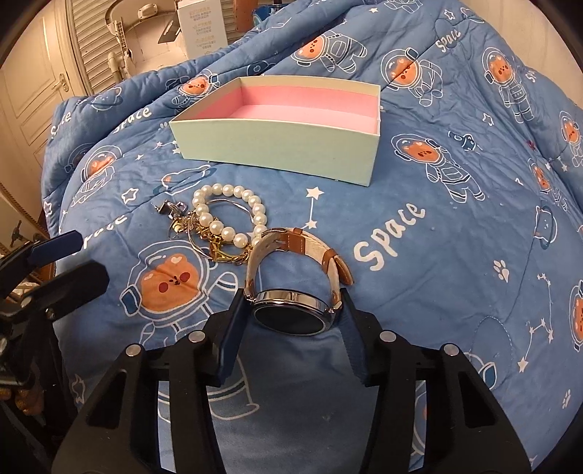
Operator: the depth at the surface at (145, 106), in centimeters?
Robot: 26.2
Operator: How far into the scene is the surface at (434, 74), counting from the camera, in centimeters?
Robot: 22.1
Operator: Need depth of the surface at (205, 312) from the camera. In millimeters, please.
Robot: 118
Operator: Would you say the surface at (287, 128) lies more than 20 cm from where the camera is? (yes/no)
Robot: No.
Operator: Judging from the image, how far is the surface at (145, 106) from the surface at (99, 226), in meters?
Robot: 0.229
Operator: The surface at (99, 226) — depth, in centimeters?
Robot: 16.0
